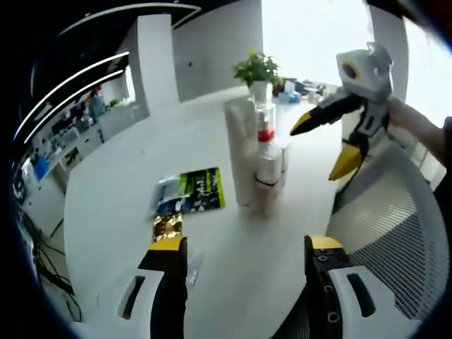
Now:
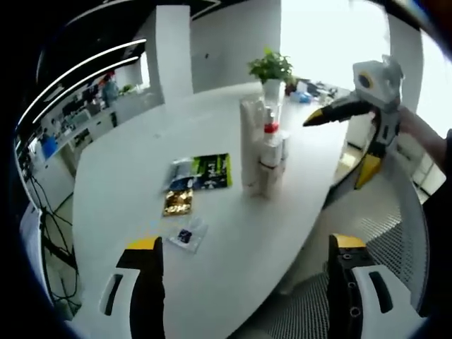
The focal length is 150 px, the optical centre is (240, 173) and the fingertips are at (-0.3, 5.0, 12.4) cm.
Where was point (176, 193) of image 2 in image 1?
[163, 219]
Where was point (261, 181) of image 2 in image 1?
[259, 199]
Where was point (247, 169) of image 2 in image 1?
[241, 187]
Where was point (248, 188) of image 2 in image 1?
[244, 208]
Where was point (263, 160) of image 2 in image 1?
[260, 177]
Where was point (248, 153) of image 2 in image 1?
[242, 168]
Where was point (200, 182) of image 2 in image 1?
[189, 203]
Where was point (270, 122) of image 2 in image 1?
[264, 128]
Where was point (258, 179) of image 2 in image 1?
[256, 198]
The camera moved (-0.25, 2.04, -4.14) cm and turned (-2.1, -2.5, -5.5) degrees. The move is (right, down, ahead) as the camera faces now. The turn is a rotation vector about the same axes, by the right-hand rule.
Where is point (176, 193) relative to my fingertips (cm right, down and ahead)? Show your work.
Same point in image 1: (163, 219)
Lens distortion: too large to triangulate
Estimated depth: about 29.9 cm
Right of the camera: about -13.7 cm
Down from the camera: about 4.3 cm
Offset = (right, down, depth) - fingertips = (-13.7, 4.3, 29.9) - (-0.3, 5.0, 12.4) = (-13.4, -0.7, 17.5) cm
Would the fingertips close on that exact spot? no
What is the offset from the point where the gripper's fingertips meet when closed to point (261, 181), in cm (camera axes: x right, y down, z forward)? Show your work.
Same point in image 1: (259, 199)
Lens distortion: small
Corrected for the turn = (259, 199) rotated by (2.1, 2.5, 5.5) degrees = (263, 196)
Shift in y = 196 - 181 = 15 px
Pixels from centre = 196 - 173 = 23 px
Depth = (focal length * move down - pixels from centre * move ahead) / shift = (150 * 2.04 - 23 * (-4.14)) / 15 = (306 - (-95.22)) / 15 = 401.22 / 15 = 26.7 cm
Right of the camera = (x - centre x) * depth / focal length = (261 - 240) * 26.7 / 150 = 3.7 cm
Down from the camera = (y - centre y) * depth / focal length = (181 - 173) * 26.7 / 150 = 1.4 cm
Offset = (right, down, depth) - fingertips = (3.7, 1.4, 26.7) - (-0.3, 5.0, 12.4) = (4.0, -3.6, 14.3) cm
Would the fingertips close on that exact spot? no
